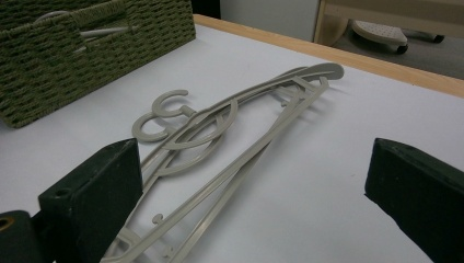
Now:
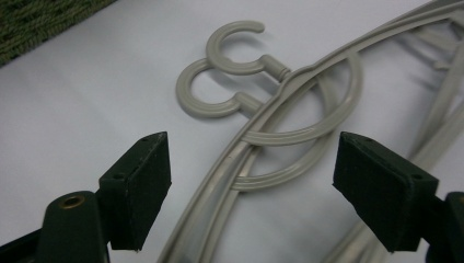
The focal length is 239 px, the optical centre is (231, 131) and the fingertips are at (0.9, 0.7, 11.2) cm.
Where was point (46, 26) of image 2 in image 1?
[58, 101]
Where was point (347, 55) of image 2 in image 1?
[230, 101]
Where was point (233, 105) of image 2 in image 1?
[164, 134]
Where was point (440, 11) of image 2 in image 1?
[287, 76]
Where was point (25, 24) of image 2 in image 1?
[46, 100]
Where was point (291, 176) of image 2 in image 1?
[193, 163]
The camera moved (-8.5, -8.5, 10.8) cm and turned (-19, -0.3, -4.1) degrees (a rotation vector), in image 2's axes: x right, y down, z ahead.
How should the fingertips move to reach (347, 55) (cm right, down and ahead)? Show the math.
Same point in image 1: (230, 101)
Lens distortion: small
Corrected for the turn = (230, 101) rotated by (19, 0.3, 4.1) degrees = (237, 14)
Shift in x = 237 - 347 = -110 px
Pixels from centre = 237 - 231 = 6 px
Depth = (focal length * move right - pixels from centre * move ahead) / shift = (239 * (-8.5) - 6 * 10.8) / (-110) = (-2031.5 - 64.8) / (-110) = -2096.3 / (-110) = 19.1 cm
Right of the camera = (x - centre x) * depth / focal length = (347 - 231) * 19.1 / 239 = 9.3 cm
Down from the camera = (y - centre y) * depth / focal length = (55 - 131) * 19.1 / 239 = -6.1 cm
From the fingertips = (right, down, depth) - fingertips = (9.3, -6.1, 19.1) - (0.9, 0.7, 11.2) = (8.4, -6.8, 7.9) cm
Between the fingers? no
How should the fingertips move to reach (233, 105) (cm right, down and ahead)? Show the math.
Same point in image 1: (164, 134)
Lens distortion: small
Corrected for the turn = (164, 134) rotated by (19, 0.3, 4.1) degrees = (165, 47)
Shift in x = 165 - 233 = -68 px
Pixels from centre = 165 - 231 = -66 px
Depth = (focal length * move right - pixels from centre * move ahead) / shift = (239 * (-8.5) - (-66) * 10.8) / (-68) = (-2031.5 - (-712.8)) / (-68) = -1318.7 / (-68) = 19.4 cm
Right of the camera = (x - centre x) * depth / focal length = (233 - 231) * 19.4 / 239 = 0.2 cm
Down from the camera = (y - centre y) * depth / focal length = (105 - 131) * 19.4 / 239 = -2.1 cm
From the fingertips = (right, down, depth) - fingertips = (0.2, -2.1, 19.4) - (0.9, 0.7, 11.2) = (-0.7, -2.8, 8.2) cm
Between the fingers? no
